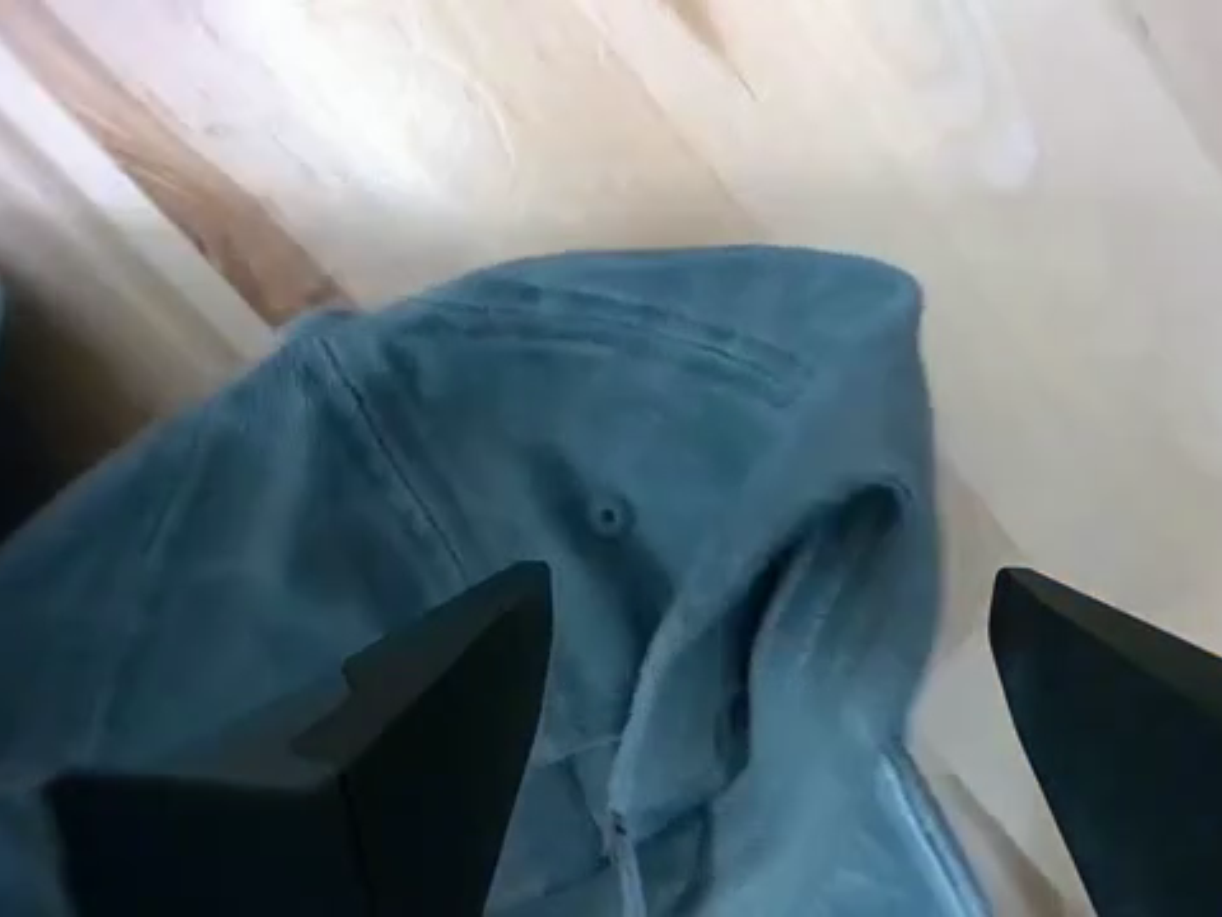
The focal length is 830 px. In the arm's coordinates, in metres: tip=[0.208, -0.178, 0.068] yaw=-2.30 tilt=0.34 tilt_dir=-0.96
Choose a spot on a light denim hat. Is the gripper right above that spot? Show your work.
Light denim hat: pixel (635, 485)
Spot straight below the gripper: (749, 562)
Error right in the image ≈ -0.021 m
Error up in the image ≈ 0.013 m
Image right, in the arm's axes = (cos(yaw), sin(yaw)) = (cos(-2.30), sin(-2.30)) = (-0.666, -0.746)
Image up, in the arm's axes = (-sin(yaw), cos(yaw)) = (0.746, -0.666)
Move = error right × image right + error up × image up = -0.021 × (-0.666, -0.746) + 0.013 × (0.746, -0.666) = (0.024, 0.007) m
Target = tip + move = (0.208, -0.178) + (0.024, 0.007) = (0.232, -0.171) m
Length of the move = √(0.024² + 0.007²) = 0.025 m
Lined up (within 0.02 m)? 0.025 ≥ 0.02, so no
